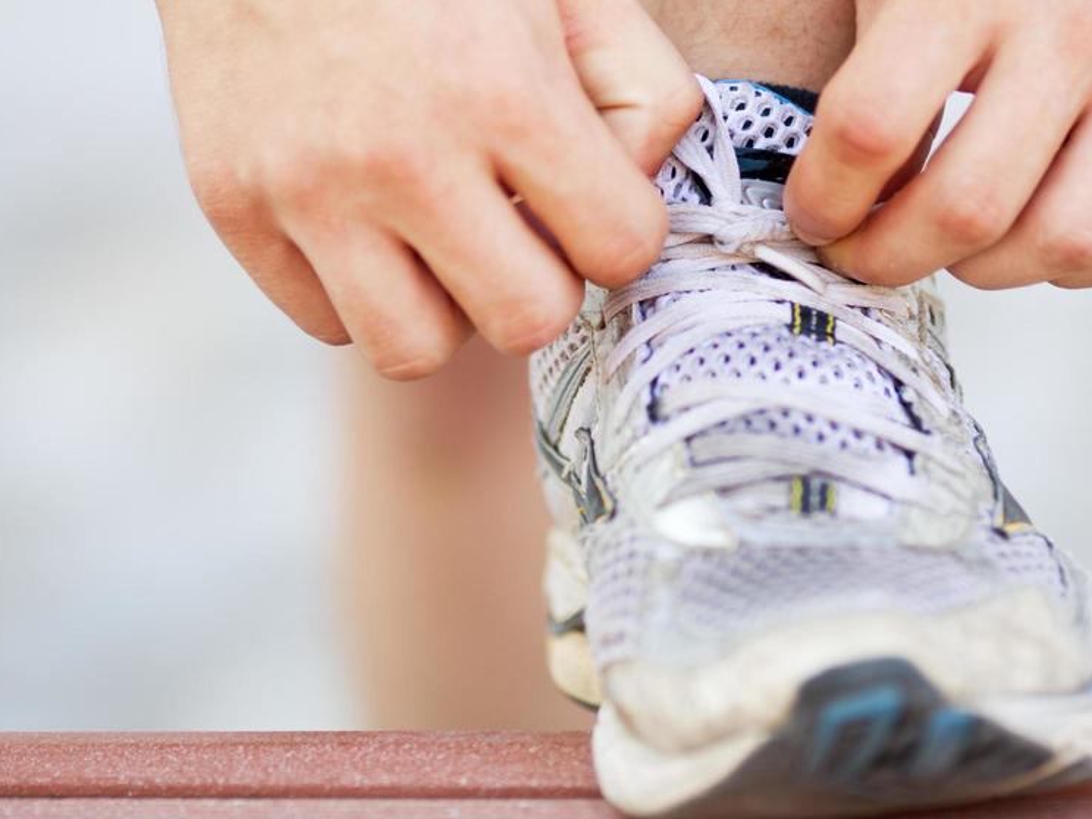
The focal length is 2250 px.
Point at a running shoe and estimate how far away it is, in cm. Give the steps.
Pixel: (797, 527)
Edges: (662, 170), (921, 805)
Size in the image = √((921 - 662)² + (805 - 170)²) = 686 px
Real size ≈ 14.2 cm
Depth = focal length · real size / size in the image = 2250 · 14.2 / 686 = 46.6 cm
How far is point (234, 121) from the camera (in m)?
0.482
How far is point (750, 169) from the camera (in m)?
0.553
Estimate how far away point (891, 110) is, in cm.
48.1
